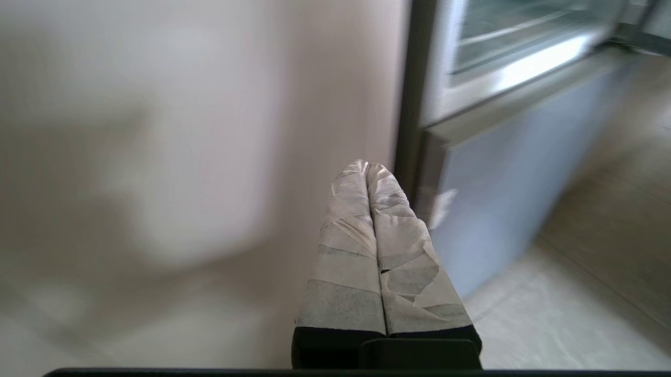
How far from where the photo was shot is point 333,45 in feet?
1.339

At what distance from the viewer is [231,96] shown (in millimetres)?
380

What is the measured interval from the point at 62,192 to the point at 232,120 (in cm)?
18.1

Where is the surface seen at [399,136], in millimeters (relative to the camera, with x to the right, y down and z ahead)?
(118, -97, 606)

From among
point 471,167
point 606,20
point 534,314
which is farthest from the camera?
point 534,314

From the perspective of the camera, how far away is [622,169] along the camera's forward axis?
64.11 inches

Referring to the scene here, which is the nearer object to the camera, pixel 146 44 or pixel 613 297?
pixel 146 44

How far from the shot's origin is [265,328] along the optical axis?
730 millimetres

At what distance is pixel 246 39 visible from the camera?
351mm

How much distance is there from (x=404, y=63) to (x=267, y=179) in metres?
0.262

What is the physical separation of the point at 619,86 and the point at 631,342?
90.9 cm

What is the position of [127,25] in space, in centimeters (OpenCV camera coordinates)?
(-17.2, -14.0, 29.2)

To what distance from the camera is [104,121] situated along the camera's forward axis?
0.326 m

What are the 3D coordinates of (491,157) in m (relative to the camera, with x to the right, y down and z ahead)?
(0.287, -0.061, 0.620)

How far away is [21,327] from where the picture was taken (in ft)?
1.358

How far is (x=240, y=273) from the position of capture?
575mm

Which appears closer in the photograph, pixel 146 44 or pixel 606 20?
pixel 146 44

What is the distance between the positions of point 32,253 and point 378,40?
18.05 inches

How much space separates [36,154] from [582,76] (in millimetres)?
809

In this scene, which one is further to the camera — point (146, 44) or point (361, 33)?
point (361, 33)

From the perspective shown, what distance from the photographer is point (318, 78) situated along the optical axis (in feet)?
1.398

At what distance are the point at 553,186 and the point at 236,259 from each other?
85.3 cm

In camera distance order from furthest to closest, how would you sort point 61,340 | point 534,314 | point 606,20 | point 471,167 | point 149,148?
point 534,314
point 606,20
point 471,167
point 61,340
point 149,148
